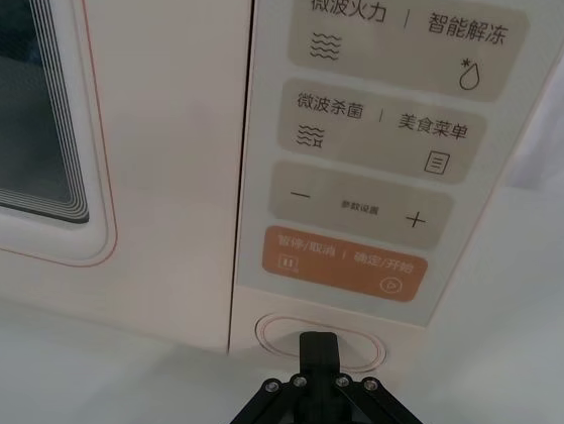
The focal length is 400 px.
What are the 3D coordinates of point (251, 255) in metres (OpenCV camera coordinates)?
(-0.011, 0.017, 0.152)

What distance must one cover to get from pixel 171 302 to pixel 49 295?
65mm

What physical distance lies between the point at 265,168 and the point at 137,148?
4.5 centimetres

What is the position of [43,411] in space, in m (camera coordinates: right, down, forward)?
(-0.104, 0.087, 0.177)

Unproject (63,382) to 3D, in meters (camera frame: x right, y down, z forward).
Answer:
(-0.101, 0.079, 0.188)

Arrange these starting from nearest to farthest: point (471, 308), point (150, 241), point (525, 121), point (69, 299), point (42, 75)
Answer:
point (525, 121) < point (42, 75) < point (150, 241) < point (69, 299) < point (471, 308)

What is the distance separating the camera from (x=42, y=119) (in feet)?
0.47

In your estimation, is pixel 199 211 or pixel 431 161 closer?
pixel 431 161

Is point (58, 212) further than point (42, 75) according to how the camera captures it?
Yes

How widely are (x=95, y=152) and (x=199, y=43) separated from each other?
5.8cm

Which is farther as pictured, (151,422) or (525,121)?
(151,422)

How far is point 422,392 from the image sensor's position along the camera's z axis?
20.5cm

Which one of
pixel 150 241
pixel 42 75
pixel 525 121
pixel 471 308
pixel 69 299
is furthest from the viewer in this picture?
pixel 471 308

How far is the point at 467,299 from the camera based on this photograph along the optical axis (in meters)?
0.27

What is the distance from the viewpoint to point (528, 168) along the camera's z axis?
1.537 feet

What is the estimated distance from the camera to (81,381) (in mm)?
189

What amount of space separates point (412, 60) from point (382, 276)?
0.08 metres

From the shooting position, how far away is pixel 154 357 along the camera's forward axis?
20.3 cm

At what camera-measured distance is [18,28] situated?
125 millimetres

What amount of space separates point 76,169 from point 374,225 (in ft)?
0.36

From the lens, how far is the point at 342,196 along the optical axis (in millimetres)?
130

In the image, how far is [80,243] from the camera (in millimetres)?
170

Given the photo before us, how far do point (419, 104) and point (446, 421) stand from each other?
165 mm
